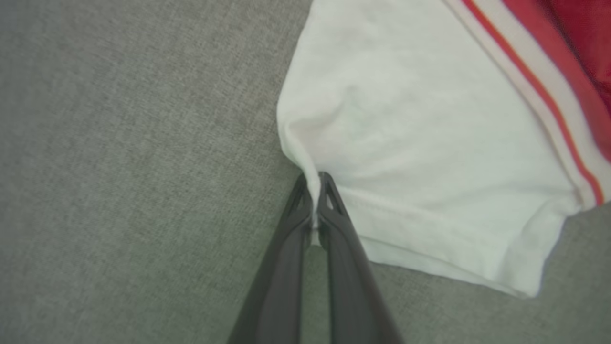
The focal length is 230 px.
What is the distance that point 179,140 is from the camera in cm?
9.5

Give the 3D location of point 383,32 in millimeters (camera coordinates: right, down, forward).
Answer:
(33, -56, 95)

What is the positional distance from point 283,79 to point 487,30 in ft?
0.299

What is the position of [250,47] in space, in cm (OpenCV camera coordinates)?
(-2.2, -4.8, 9.3)

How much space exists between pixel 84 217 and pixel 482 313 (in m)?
0.185

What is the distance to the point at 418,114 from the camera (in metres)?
0.098

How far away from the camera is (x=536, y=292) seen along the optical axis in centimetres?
10.5

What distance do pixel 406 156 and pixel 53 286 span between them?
0.169 m

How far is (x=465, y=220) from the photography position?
10.2 cm

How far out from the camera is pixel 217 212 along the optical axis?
0.096 m

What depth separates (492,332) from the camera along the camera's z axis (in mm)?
106

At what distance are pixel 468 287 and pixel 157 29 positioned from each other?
17.5 cm

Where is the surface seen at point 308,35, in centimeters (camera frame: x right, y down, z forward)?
(0.2, -5.2, 9.2)

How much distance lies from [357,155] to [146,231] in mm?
95

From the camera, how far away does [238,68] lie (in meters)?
0.093

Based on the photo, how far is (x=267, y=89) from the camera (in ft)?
0.306

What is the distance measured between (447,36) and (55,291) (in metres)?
0.209

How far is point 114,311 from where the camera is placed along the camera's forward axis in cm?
9.9
